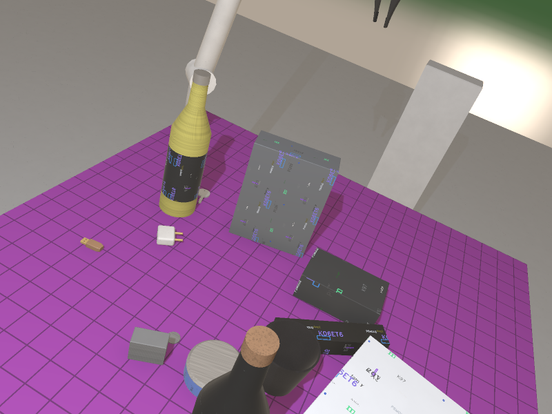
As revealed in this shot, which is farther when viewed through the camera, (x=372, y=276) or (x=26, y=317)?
(x=372, y=276)

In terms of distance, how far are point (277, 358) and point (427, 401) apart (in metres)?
0.232

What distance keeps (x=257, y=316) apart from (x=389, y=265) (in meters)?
0.363

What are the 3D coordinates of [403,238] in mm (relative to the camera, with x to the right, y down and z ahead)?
(311, 77, 1112)

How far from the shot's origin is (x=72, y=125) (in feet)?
8.424

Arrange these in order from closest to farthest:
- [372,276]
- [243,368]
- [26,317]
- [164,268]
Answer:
[243,368], [26,317], [164,268], [372,276]

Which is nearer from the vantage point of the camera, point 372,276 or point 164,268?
point 164,268

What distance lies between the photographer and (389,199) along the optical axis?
1241mm

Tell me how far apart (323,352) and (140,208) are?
0.462 metres

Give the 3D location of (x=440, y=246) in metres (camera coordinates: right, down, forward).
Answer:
(0.407, 0.098, 1.128)

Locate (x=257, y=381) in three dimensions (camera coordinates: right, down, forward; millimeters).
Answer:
(-16, 152, 398)

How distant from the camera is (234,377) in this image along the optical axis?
405mm

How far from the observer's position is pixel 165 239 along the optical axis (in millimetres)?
859

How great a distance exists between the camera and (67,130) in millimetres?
2516

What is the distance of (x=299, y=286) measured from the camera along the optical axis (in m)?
0.839

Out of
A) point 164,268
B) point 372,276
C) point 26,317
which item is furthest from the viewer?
point 372,276

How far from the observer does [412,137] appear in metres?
1.965

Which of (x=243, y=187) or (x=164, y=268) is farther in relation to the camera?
(x=243, y=187)

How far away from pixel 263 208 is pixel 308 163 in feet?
0.452

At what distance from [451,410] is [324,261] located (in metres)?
0.325

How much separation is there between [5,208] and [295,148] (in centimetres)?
161.7

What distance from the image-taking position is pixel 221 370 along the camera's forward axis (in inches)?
25.73

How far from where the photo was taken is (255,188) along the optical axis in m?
0.877
